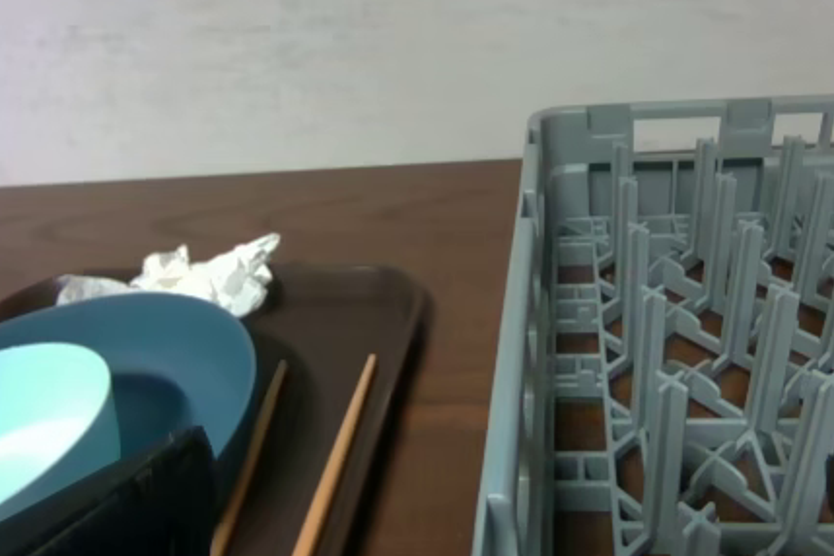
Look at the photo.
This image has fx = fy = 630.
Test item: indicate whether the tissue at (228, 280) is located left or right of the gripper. Left
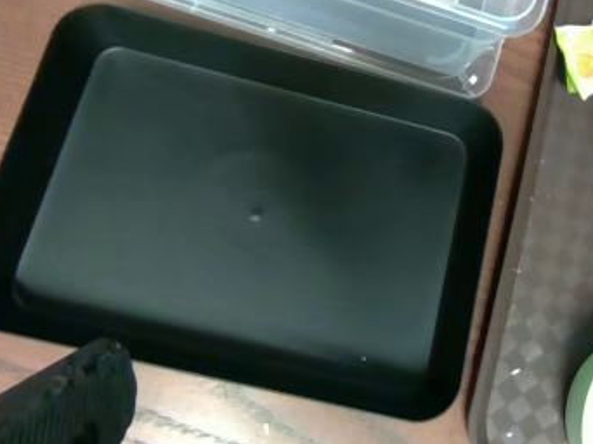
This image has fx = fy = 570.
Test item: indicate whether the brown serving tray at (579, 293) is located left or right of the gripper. Right
